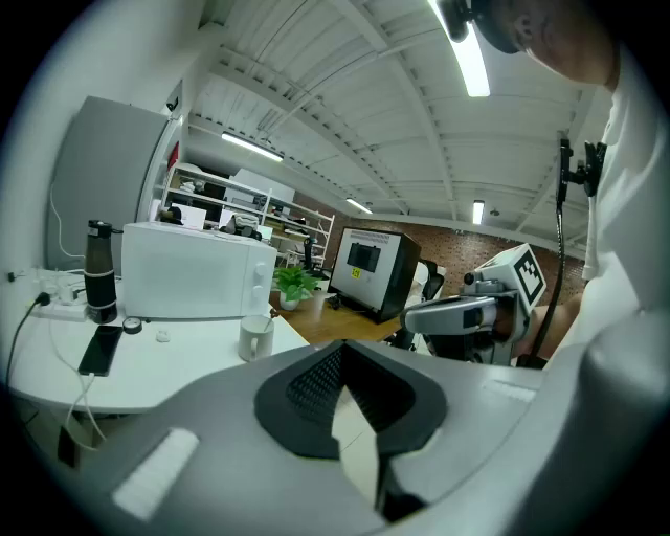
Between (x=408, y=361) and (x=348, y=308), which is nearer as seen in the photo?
(x=408, y=361)

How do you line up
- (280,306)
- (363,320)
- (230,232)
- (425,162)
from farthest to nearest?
(425,162) > (230,232) > (363,320) > (280,306)

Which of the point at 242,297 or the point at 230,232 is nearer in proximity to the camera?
the point at 242,297

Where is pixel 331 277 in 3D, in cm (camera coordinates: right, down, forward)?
(-4.3, 7.2, 104.0)

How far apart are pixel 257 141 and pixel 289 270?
3.508 metres

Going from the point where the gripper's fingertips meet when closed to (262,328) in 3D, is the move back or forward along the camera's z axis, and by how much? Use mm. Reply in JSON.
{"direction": "forward", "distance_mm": 223}

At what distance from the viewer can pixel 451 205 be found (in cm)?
307.4

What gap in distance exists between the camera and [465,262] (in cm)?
359.5

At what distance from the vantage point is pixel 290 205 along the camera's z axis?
3.537m

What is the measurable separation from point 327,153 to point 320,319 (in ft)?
10.909

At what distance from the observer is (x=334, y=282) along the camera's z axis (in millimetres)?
1020

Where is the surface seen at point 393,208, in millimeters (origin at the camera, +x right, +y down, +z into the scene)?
(1748, -1850, 4699)

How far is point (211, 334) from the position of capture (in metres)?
0.352

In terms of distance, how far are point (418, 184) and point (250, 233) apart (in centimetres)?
341.2

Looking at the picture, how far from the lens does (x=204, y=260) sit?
357 millimetres

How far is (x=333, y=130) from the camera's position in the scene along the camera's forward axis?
210.0cm

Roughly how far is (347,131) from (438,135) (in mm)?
1369

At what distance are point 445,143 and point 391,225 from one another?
10.877ft

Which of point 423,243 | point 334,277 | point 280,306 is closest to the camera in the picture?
point 280,306

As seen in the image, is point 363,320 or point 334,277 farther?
point 334,277

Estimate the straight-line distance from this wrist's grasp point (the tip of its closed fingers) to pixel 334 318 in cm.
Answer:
66.2

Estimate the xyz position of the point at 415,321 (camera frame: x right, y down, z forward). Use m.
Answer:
(0.082, 0.058, 0.154)

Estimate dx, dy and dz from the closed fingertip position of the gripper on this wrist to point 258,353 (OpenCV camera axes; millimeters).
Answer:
(-192, 146, 206)

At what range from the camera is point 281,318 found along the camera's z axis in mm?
568

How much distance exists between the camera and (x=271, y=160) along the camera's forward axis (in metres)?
3.248

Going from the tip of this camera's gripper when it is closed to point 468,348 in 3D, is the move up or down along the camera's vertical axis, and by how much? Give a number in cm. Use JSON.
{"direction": "down", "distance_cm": 5.7}

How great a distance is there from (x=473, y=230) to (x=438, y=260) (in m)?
1.277
